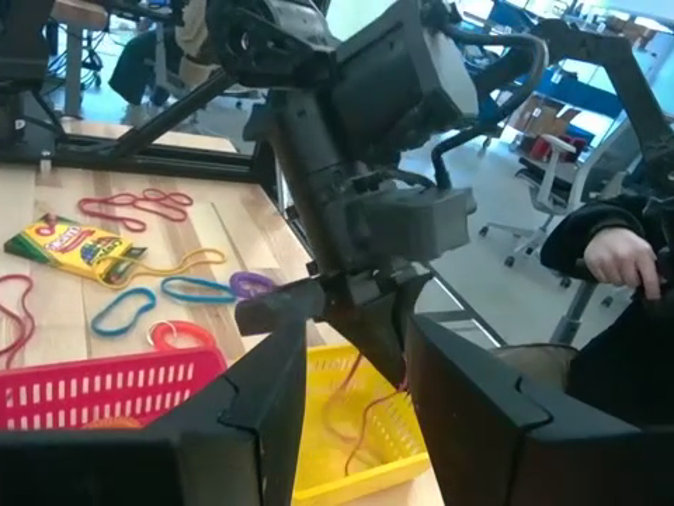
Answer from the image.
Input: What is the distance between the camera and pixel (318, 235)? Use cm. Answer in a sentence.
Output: Seen from the camera, pixel (318, 235) lies at a depth of 30 centimeters.
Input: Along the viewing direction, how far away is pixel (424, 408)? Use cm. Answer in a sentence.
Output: The depth of pixel (424, 408) is 9 centimeters.
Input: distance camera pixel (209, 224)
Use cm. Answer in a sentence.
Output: Pixel (209, 224) sits 60 centimeters from the camera.
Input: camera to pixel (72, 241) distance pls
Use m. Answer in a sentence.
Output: Pixel (72, 241) is at a depth of 0.46 meters.
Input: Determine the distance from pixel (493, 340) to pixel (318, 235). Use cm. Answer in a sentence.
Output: The segment joining pixel (493, 340) and pixel (318, 235) has a length of 205 centimeters.
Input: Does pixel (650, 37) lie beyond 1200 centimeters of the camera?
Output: no
